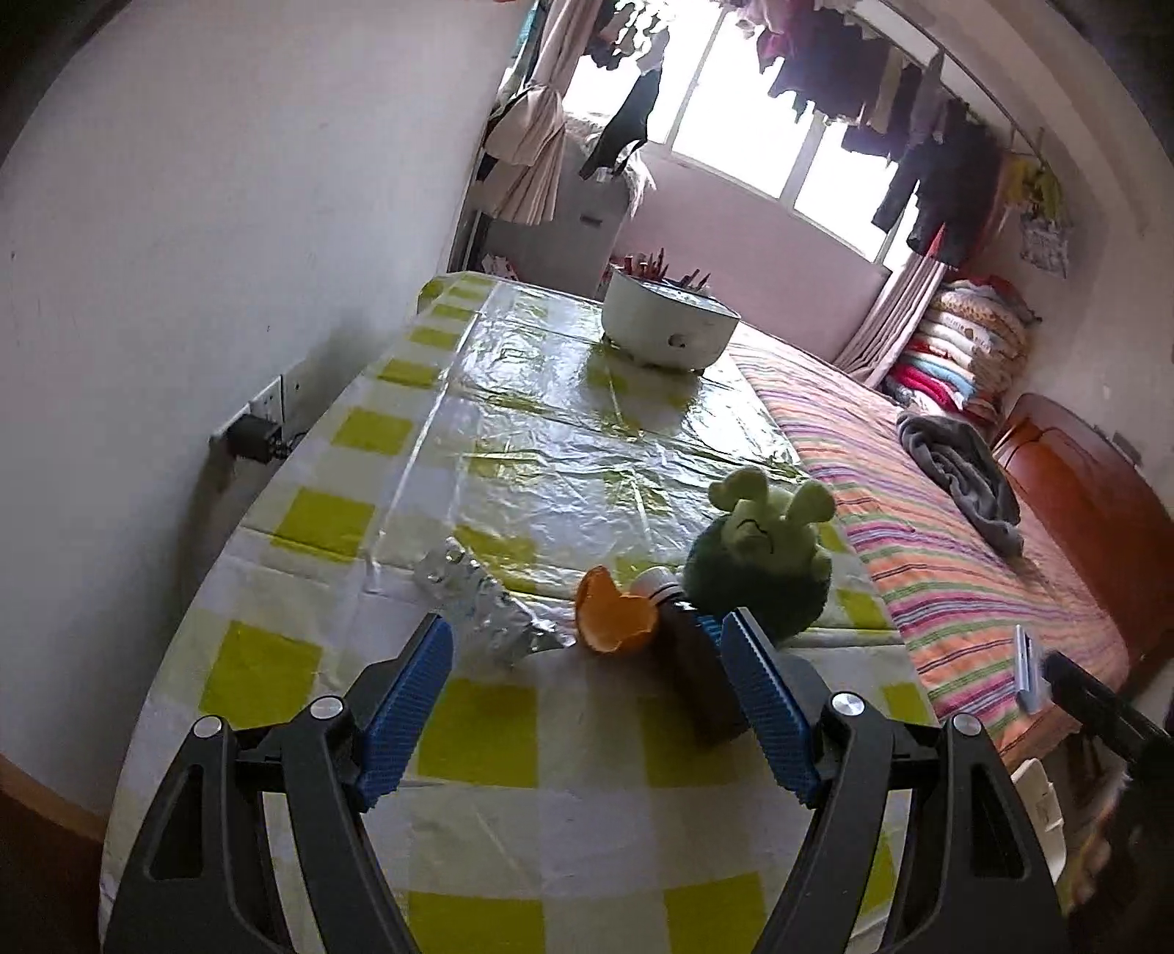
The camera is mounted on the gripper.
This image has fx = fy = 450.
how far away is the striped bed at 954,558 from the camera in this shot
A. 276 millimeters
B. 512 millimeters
B
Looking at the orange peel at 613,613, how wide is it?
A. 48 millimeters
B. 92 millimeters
A
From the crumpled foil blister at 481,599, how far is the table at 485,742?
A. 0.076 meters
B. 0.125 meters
A
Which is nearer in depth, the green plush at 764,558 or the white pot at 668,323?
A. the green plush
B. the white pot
A
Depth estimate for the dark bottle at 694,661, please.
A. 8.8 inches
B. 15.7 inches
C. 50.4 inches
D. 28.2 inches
A
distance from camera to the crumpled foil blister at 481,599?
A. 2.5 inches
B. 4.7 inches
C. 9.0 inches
C
